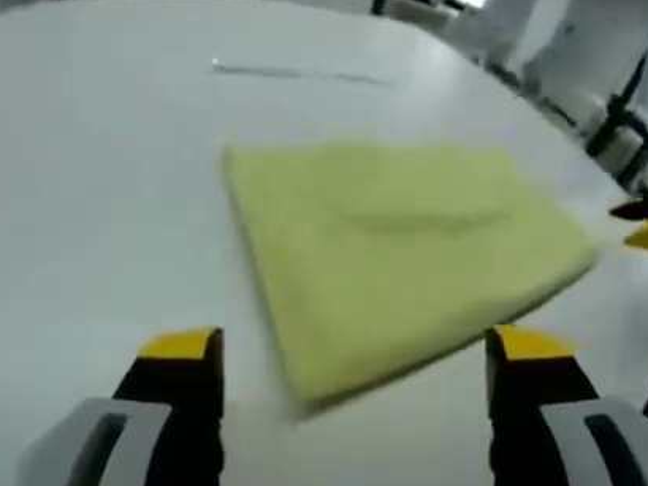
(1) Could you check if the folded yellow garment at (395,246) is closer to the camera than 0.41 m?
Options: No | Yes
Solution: Yes
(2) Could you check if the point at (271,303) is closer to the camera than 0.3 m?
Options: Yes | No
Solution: Yes
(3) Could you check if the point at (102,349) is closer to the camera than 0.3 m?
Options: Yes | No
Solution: Yes
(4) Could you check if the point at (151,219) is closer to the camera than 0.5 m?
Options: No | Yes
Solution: Yes
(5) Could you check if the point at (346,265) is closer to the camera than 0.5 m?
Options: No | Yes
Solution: Yes
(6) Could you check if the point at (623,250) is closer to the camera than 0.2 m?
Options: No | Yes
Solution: No
